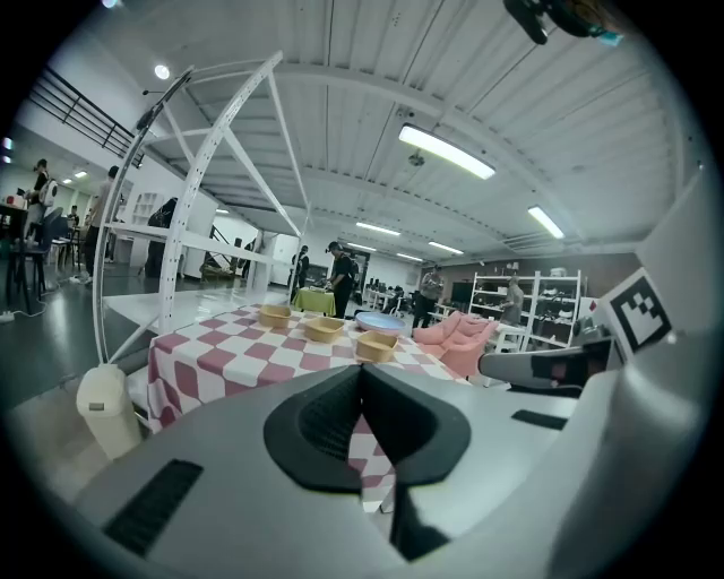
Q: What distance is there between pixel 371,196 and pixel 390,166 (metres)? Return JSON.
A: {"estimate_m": 1.123}
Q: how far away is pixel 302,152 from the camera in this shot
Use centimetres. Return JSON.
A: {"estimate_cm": 234.6}
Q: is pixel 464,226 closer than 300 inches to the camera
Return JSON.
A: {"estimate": true}
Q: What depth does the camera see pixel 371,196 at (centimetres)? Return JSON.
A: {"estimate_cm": 353.7}
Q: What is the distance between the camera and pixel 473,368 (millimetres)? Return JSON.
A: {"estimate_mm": 1406}
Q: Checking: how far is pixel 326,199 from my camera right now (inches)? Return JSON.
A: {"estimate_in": 159.3}
